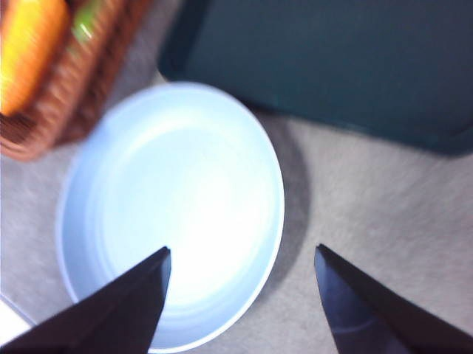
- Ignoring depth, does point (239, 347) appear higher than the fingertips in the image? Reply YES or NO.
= NO.
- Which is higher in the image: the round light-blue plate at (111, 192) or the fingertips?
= The round light-blue plate at (111, 192).
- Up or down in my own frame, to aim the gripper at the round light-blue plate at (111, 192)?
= down
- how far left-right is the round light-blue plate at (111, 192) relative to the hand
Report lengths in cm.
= 12.0 to the left
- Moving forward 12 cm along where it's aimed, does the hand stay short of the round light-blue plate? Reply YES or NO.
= YES.
